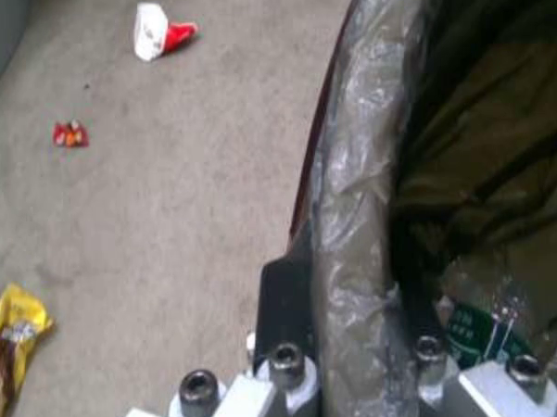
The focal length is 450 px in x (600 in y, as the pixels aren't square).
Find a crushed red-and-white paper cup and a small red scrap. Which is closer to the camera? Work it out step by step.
Crushed red-and-white paper cup: pixel (158, 37), depth ≈ 101.2 cm
Small red scrap: pixel (69, 134), depth ≈ 87.6 cm
Comparison: 87.6 < 101.2
Closer: small red scrap
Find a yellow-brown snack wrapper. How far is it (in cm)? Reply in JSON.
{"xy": [19, 322], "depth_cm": 62.5}
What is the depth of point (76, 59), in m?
1.041
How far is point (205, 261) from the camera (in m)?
0.692
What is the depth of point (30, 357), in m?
0.625
